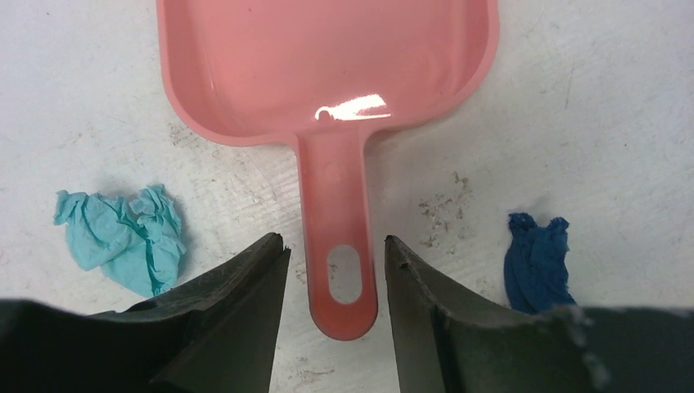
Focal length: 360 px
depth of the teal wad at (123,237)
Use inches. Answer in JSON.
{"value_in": 6.8}

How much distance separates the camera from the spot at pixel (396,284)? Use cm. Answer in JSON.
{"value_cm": 10.8}

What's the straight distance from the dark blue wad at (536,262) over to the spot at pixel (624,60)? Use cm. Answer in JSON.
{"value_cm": 9.6}

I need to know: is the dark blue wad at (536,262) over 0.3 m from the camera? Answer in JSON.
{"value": false}

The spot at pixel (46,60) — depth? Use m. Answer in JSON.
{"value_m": 0.187}

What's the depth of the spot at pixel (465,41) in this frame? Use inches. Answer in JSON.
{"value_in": 6.1}

